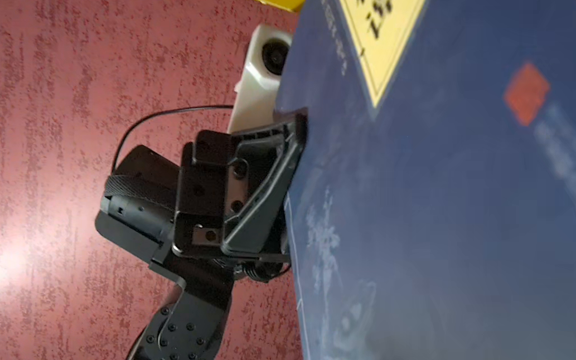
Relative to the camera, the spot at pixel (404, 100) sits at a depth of 3.5 inches.
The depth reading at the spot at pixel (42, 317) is 26.5 inches.
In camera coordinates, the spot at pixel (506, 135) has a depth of 2.2 inches.
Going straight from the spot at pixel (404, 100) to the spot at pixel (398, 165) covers 0.6 inches.
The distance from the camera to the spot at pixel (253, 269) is 9.8 inches.
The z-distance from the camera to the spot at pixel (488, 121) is 2.4 inches.
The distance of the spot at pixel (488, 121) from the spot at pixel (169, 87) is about 22.7 inches.
